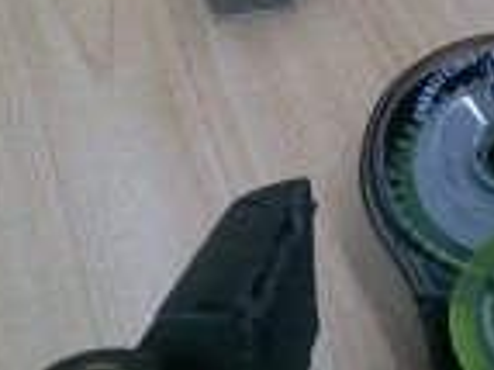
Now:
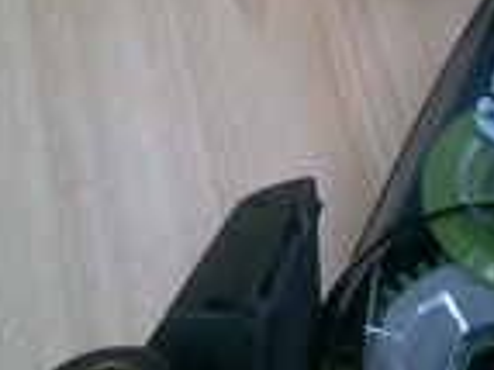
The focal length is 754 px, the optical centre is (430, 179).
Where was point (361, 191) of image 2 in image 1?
[208, 225]
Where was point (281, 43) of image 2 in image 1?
[129, 97]
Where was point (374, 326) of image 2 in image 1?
hidden
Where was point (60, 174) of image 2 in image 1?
out of view
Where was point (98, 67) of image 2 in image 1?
out of view
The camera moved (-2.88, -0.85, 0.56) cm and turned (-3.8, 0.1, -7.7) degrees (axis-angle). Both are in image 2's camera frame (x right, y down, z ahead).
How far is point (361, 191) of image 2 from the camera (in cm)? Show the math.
Match in image 1: (208, 225)
Lens distortion: small
Without the rotation = (208, 225) rotated by (3.8, -0.1, 7.7) degrees = (206, 145)
Disparity in x = 206 − 361 = -155 px
Pixels from centre = 206 − 430 = -224 px
Depth = (focal length × move right − pixels from centre × move ahead) ÷ disparity = (754 × (-2.88) − (-224) × 0.56) ÷ (-155) = (-2171.52 − (-125.44)) ÷ (-155) = -2046.08 ÷ (-155) = 13.2 cm
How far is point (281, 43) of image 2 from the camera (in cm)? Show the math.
Match in image 1: (129, 97)
Lens distortion: small
Without the rotation = (129, 97) rotated by (3.8, -0.1, 7.7) degrees = (141, 6)
Disparity in x = 141 − 281 = -140 px
Pixels from centre = 141 − 430 = -289 px
Depth = (focal length × move right − pixels from centre × move ahead) ÷ disparity = (754 × (-2.88) − (-289) × 0.56) ÷ (-140) = (-2171.52 − (-161.84)) ÷ (-140) = -2009.68 ÷ (-140) = 14.4 cm
